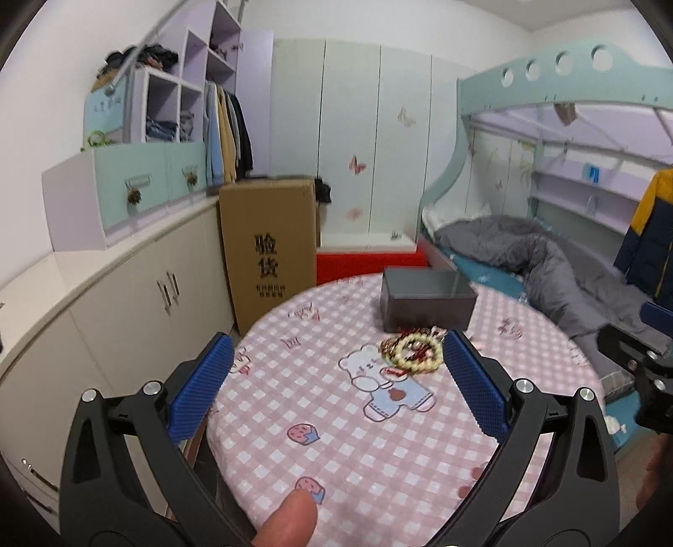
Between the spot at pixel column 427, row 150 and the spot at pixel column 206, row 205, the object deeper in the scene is the spot at pixel column 427, row 150.
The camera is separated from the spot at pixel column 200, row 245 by 0.96 m.
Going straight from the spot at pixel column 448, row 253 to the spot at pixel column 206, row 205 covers 1.35 m.
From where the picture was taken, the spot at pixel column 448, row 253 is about 1.49 m away.
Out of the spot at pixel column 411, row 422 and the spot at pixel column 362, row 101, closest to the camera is the spot at pixel column 411, row 422.
